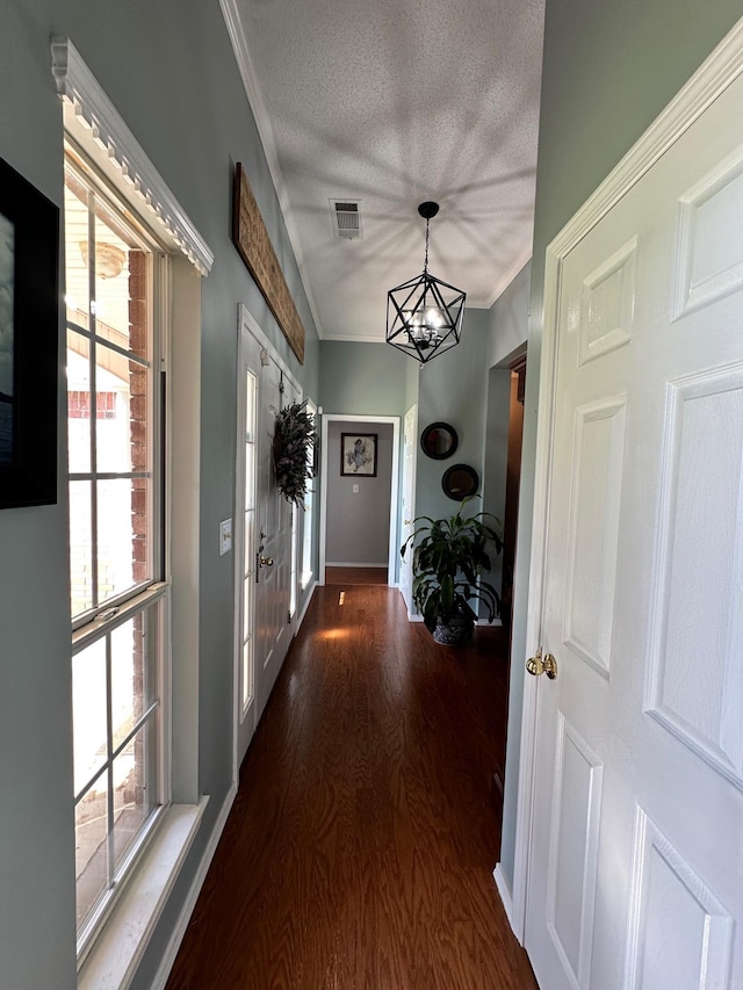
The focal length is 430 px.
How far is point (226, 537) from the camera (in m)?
1.59
